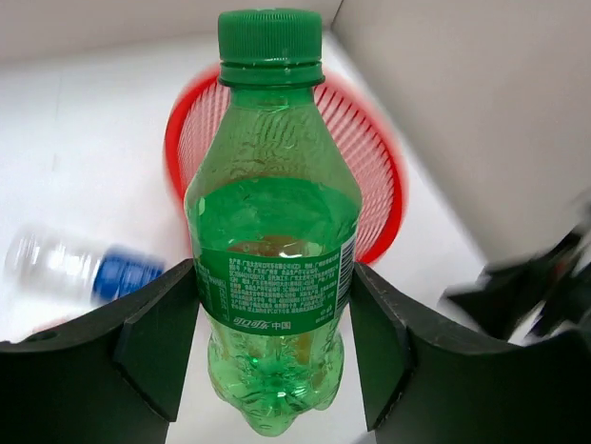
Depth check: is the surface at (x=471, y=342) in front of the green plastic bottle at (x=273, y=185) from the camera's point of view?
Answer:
yes
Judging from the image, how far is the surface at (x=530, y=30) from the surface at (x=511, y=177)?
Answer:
approximately 234mm
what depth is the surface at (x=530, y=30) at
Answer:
approximately 562mm
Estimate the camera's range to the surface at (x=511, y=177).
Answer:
approximately 666mm
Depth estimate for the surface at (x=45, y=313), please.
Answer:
approximately 425mm
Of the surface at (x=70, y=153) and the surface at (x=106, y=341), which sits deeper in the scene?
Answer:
the surface at (x=70, y=153)
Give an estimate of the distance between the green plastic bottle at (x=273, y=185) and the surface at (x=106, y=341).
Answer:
approximately 57mm
